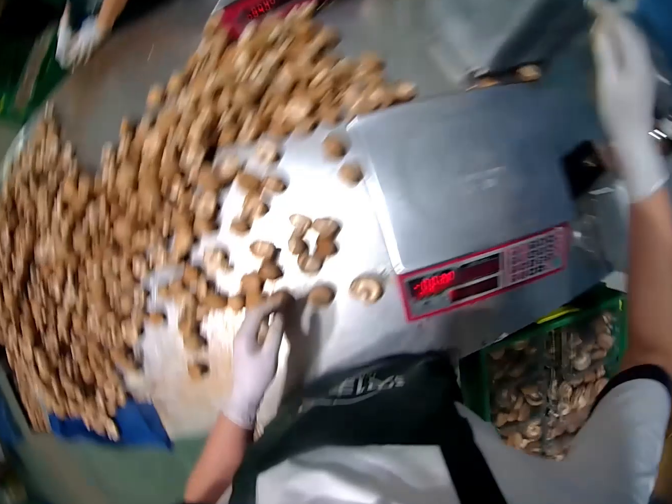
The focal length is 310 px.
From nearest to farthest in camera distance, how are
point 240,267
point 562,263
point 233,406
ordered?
point 233,406 < point 562,263 < point 240,267

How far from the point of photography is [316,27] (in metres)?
0.47

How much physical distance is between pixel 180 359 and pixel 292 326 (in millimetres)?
256

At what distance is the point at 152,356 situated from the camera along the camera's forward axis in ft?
1.82

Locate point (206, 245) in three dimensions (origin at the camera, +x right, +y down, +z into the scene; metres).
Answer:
(-0.236, -0.012, 0.531)

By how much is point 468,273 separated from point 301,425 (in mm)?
310

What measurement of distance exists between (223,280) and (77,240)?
1.143 ft

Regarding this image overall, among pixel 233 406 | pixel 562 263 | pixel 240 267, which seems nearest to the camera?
pixel 233 406

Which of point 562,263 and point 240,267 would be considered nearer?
point 562,263

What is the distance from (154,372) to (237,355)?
1.126 feet

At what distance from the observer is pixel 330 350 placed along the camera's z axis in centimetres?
51.3

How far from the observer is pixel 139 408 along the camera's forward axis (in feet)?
1.83

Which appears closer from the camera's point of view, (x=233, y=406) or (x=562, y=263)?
(x=233, y=406)

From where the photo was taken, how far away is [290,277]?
0.52 m

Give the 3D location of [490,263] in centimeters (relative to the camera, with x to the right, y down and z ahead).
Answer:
(22.9, 1.5, 41.9)

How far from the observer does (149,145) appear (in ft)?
1.51

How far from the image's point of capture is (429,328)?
0.50 meters

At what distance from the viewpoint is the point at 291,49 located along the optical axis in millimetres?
467

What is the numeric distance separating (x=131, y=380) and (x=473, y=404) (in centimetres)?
74.3

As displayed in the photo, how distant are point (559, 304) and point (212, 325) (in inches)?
25.65

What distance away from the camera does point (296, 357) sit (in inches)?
20.70

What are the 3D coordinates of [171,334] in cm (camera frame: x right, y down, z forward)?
(-33.4, 16.6, 55.3)
